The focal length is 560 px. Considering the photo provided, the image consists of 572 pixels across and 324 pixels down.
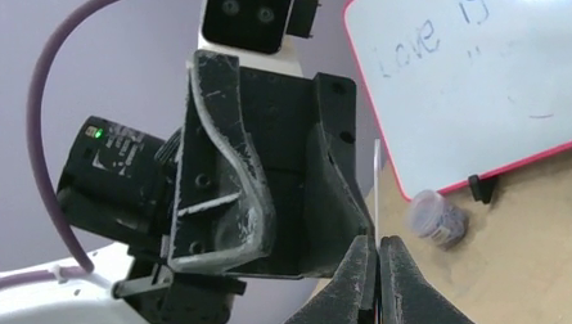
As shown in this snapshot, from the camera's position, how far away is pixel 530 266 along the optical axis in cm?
53.1

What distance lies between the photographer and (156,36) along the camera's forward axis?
0.835 metres

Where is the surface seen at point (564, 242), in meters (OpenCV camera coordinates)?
(0.271, 0.078, 0.505)

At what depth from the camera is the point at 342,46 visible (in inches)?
35.73

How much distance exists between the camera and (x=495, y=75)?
58.2cm

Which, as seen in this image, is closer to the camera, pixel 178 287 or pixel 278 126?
pixel 278 126

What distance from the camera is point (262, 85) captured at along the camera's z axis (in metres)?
0.277

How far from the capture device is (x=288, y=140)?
10.60 inches

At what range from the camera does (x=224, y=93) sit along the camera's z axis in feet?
0.832

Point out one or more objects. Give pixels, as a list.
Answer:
- small clear jar [433, 217]

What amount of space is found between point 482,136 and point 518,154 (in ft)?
0.172

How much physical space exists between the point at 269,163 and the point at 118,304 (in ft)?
0.629

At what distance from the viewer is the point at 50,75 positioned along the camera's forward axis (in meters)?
0.809

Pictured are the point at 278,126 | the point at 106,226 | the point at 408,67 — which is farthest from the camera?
the point at 408,67

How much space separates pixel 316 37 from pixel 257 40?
61.2cm

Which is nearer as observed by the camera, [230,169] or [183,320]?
[230,169]

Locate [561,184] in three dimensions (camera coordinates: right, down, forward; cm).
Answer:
(28.8, 2.3, 54.7)

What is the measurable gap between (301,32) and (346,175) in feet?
0.376
